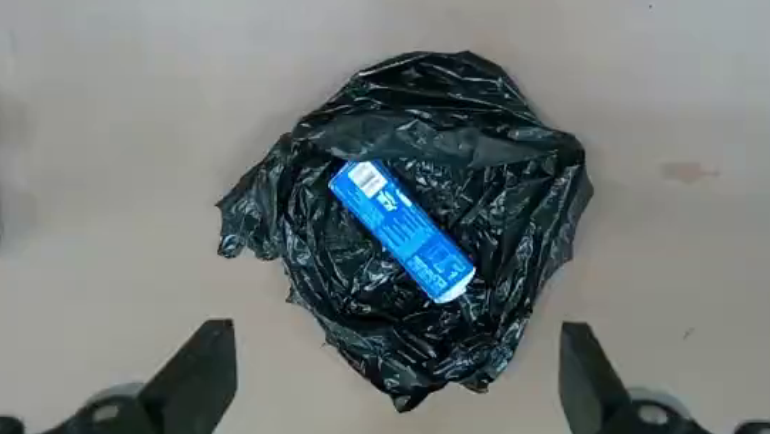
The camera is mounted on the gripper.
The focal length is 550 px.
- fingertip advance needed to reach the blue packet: 16.5 inches
